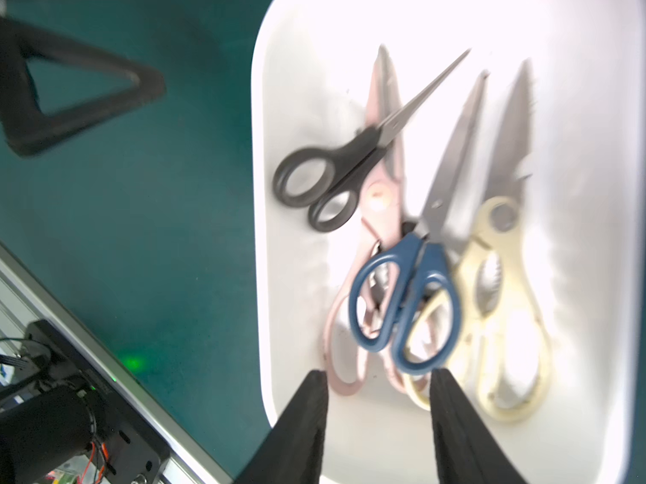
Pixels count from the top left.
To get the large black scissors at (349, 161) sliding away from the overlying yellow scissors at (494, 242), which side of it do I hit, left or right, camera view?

right

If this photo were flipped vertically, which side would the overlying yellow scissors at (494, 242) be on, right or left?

right

